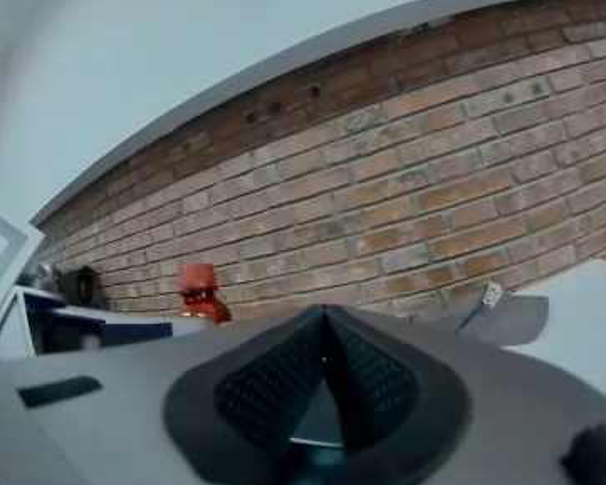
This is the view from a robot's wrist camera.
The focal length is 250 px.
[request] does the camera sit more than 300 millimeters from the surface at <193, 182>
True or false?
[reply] true
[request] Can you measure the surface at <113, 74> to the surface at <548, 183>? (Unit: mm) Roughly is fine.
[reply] 1335 millimeters
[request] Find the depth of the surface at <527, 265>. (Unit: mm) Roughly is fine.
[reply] 491 millimeters
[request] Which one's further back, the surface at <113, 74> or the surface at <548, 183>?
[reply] the surface at <113, 74>
